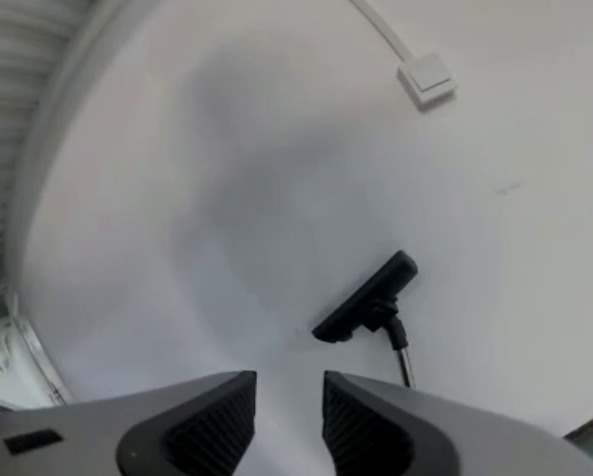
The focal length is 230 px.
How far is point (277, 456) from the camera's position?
0.705 meters

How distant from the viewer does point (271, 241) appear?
0.556 m

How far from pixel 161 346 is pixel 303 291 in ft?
2.106

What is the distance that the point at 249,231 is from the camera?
1.861ft

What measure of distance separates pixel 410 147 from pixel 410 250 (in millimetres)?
215

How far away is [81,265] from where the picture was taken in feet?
2.749

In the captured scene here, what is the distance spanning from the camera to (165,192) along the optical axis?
620mm

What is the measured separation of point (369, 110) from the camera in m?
0.448

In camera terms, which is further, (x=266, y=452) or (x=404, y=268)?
(x=266, y=452)

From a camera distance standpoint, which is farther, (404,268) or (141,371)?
(141,371)

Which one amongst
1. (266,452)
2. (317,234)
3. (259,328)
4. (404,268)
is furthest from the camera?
(266,452)

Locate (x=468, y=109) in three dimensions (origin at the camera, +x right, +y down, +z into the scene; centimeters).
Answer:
(35.4, -27.4, 39.0)

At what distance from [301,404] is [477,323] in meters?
0.555

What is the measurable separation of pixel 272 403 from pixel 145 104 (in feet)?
3.398

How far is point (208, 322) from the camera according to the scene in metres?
0.656

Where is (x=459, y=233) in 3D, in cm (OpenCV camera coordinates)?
(34.6, -1.6, 43.6)

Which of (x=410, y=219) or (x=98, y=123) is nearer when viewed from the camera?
(x=410, y=219)

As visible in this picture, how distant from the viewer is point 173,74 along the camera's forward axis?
0.553 m

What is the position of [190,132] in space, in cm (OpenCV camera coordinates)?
(-28.2, -28.8, 56.7)

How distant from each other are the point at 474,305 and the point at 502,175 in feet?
0.963

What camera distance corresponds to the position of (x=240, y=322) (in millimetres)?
622

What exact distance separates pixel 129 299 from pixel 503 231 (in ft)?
3.876

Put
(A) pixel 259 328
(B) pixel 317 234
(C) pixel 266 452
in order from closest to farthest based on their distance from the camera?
1. (B) pixel 317 234
2. (A) pixel 259 328
3. (C) pixel 266 452
